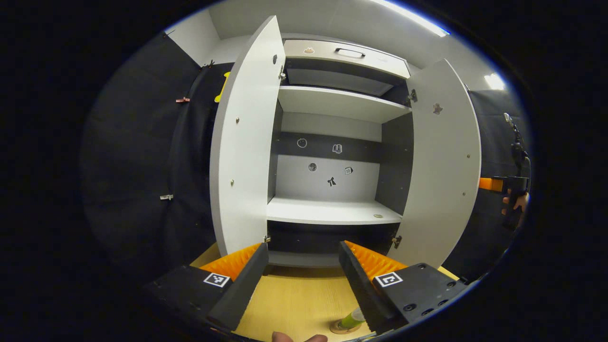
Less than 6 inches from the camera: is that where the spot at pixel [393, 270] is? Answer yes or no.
yes

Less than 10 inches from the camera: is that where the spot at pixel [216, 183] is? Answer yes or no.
yes

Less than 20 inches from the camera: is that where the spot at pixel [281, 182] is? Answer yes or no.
no

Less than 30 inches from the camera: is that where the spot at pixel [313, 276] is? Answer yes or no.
yes

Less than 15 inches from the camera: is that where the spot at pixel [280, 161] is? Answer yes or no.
no

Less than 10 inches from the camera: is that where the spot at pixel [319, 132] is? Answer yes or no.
no

